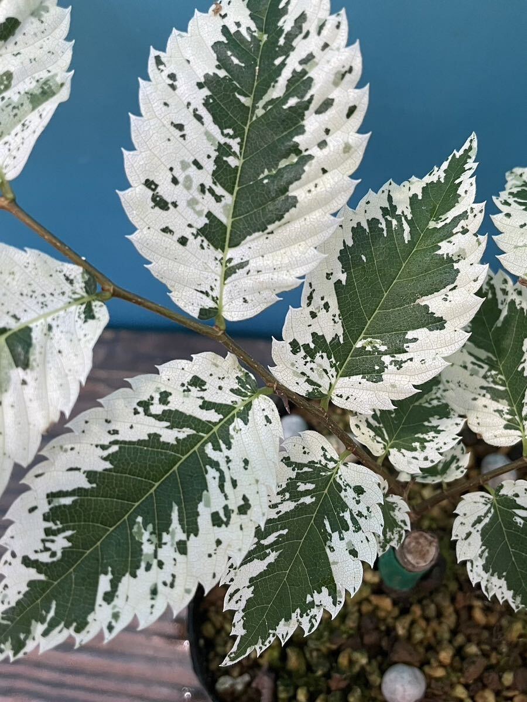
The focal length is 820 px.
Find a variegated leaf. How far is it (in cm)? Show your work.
Pixel: (389, 293)
Edges: (321, 399), (475, 137)
Size in pixels = √((475 − 321)² + (399 − 137)²) = 304 px
True size ≈ 6.5 cm
Depth = focal length × true size / size in pixels = 820 × 6.5 / 304 = 17.5 cm
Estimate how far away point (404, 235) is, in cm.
17.4
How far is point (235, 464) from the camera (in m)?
0.163
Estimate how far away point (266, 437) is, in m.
0.166
